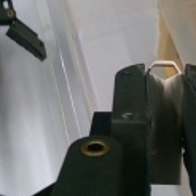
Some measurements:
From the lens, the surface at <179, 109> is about 91 millimeters away.
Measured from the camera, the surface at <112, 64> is 368 millimeters away.
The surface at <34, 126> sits 353 millimeters from the camera.
